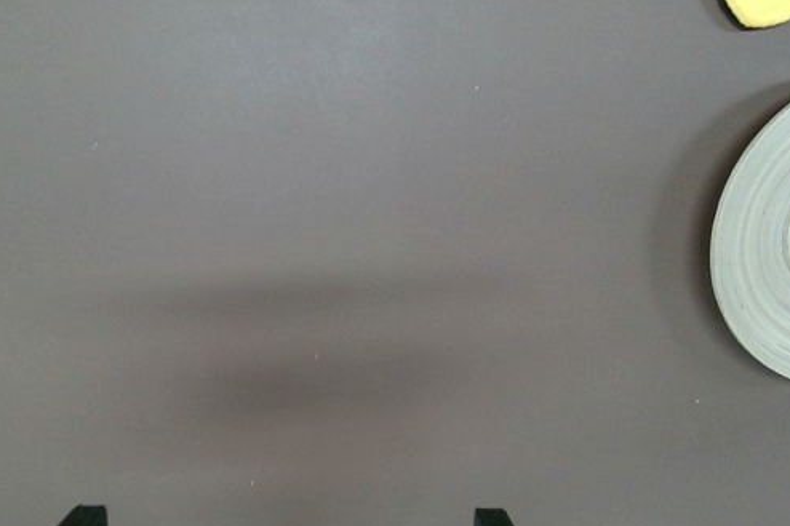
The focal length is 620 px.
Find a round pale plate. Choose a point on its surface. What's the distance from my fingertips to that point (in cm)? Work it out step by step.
Where the fingertips would meet: pixel (293, 519), depth ≈ 16.4 cm
Round pale plate: pixel (778, 218), depth ≈ 56.7 cm
Ahead = object depth − fingertip depth = 56.7 − 16.4 = 40.3 cm
Right of the fingertips ≈ 42.1 cm
Down from the fingertips ≈ -12.4 cm
Total distance = √(ahead² + right² + down²) = √(40.3² + 42.1² + (-12.4)²) = 59.6 cm
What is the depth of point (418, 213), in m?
0.571
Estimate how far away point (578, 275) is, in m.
0.589
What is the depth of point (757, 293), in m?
0.580
